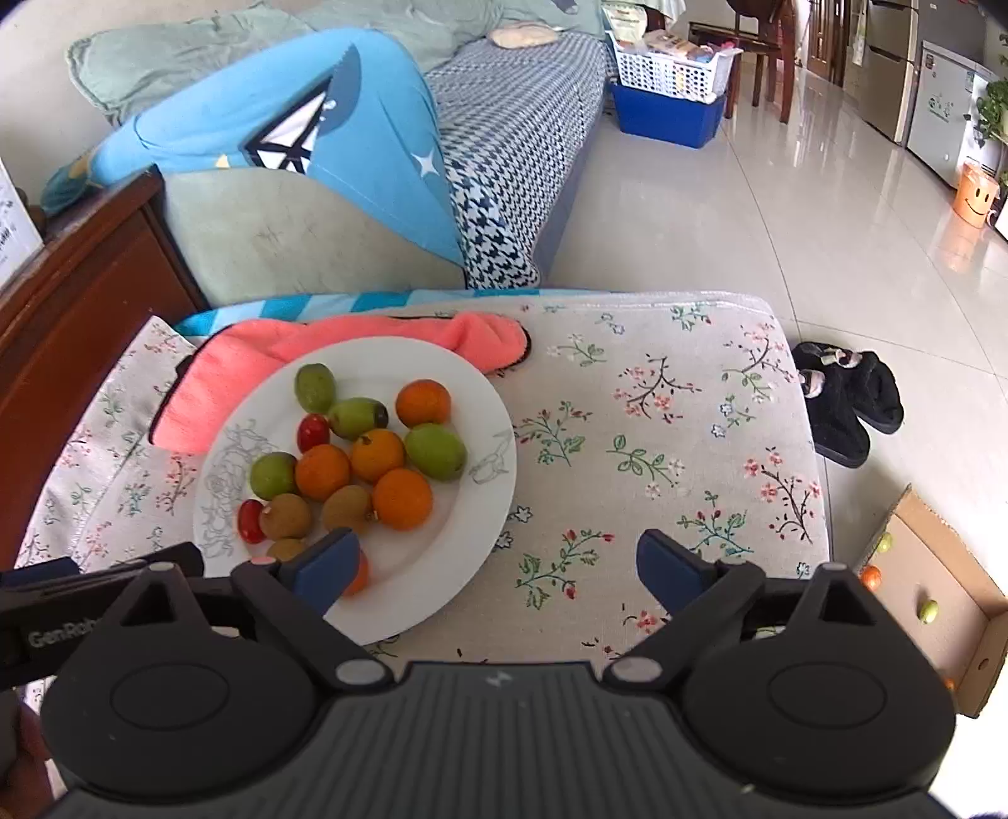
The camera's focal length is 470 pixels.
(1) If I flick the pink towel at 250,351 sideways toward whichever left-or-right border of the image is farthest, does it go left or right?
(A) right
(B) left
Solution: A
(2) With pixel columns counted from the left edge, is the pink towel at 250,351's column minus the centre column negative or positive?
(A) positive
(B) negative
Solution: B
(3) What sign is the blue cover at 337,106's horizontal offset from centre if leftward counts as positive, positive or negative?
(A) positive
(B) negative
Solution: A
